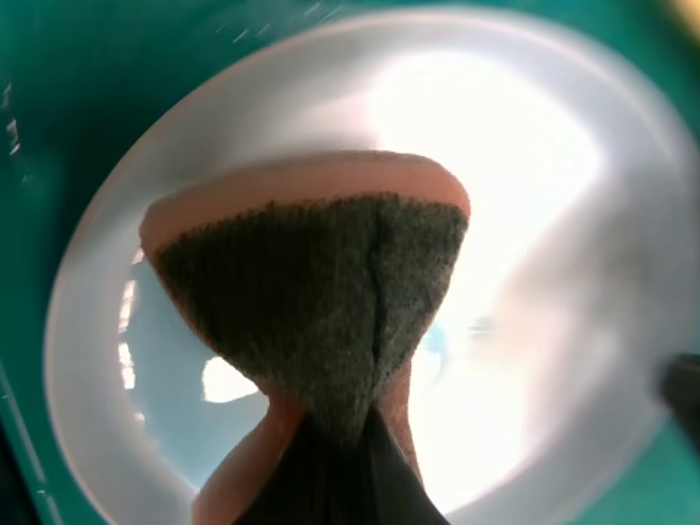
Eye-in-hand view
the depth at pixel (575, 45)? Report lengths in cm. 12.3cm.
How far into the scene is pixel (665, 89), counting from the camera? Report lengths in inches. 5.2in.
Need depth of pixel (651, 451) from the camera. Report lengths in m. 0.198m.
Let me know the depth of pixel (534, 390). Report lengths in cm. 16.7cm.
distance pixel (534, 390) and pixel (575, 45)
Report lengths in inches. 4.3in.
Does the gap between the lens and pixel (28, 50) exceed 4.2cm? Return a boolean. True
